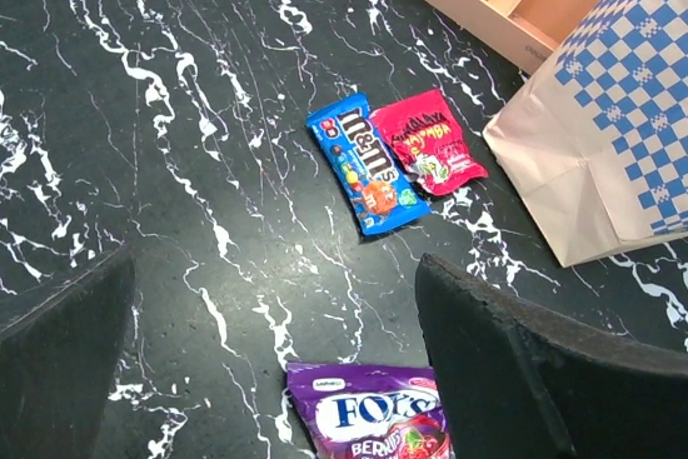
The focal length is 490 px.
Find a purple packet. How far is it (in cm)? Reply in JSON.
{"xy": [375, 422], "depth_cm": 34.7}
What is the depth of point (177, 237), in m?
0.426
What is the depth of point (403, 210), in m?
0.442
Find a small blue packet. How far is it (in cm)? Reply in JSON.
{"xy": [383, 198], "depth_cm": 44.0}
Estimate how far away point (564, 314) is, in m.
0.444
